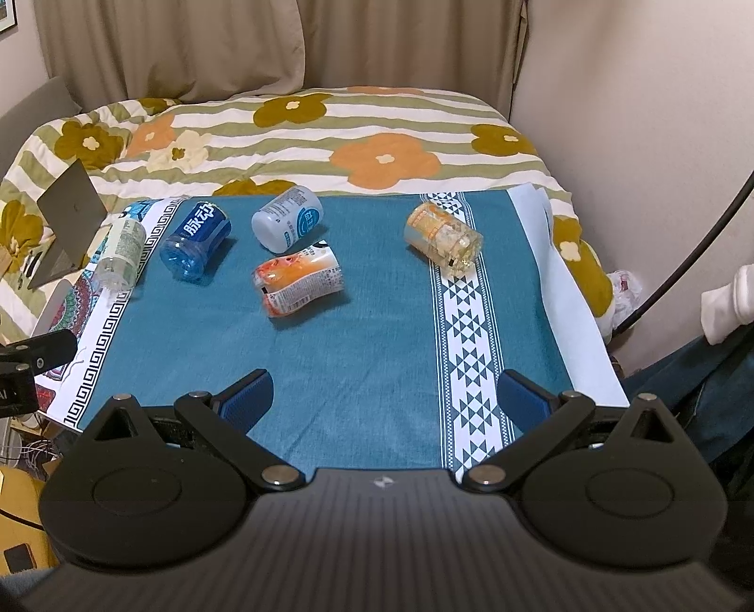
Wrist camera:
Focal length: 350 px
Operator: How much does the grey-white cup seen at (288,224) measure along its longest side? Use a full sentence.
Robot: In the real world, the longest dimension of the grey-white cup seen at (288,224) is about 92 millimeters.
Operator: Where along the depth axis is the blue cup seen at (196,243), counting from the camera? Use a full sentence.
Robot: The distance between the lens and the blue cup seen at (196,243) is 371 millimeters.
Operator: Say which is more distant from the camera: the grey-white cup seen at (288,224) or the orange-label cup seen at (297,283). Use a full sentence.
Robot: Of the pair the grey-white cup seen at (288,224) and the orange-label cup seen at (297,283), the one farther out is the grey-white cup.
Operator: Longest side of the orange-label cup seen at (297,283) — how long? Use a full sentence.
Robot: The overall length of the orange-label cup seen at (297,283) works out to 83 millimeters.
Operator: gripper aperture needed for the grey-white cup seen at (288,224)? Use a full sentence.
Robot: The grey-white cup seen at (288,224) measures 62 millimeters across.
